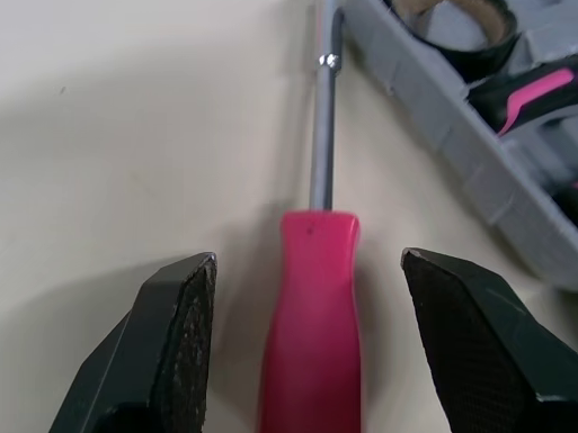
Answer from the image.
**Question:** I'm trying to figure out how much farther back the spot at pixel (320,143) is than the spot at pixel (188,261). Any idea? Use a full sentence.
**Answer:** Taking the spot at pixel (188,261) as the reference, the spot at pixel (320,143) is farther away by 24 millimetres.

**Question:** how far apart the spot at pixel (320,143) and the spot at pixel (88,325)
Use a full sentence.
**Answer:** The distance from the spot at pixel (320,143) to the spot at pixel (88,325) is 75 millimetres.

**Question:** From this vantage point, how far off is the spot at pixel (257,223)? Use a full sentence.
**Answer:** The spot at pixel (257,223) lies at roughly 115 millimetres from the camera.

**Question:** What is the depth value of the spot at pixel (398,218)? Use a full sentence.
**Answer:** From where the picture was taken, the spot at pixel (398,218) is about 121 millimetres away.

**Question:** Camera distance of the spot at pixel (88,325)? Use a full sentence.
**Answer:** The distance between the lens and the spot at pixel (88,325) is 96 millimetres.

**Question:** what depth is the spot at pixel (167,228) at
Use a full sentence.
**Answer:** The distance between the lens and the spot at pixel (167,228) is 111 millimetres.

**Question:** From where this photo was taken, how far away is the spot at pixel (536,122)? Use a full sentence.
**Answer:** The distance between the lens and the spot at pixel (536,122) is 131 millimetres.

**Question:** Distance from the spot at pixel (257,223) to the spot at pixel (536,122)? Use a full sentence.
**Answer:** The direct distance between the spot at pixel (536,122) and the spot at pixel (257,223) works out to 87 millimetres.

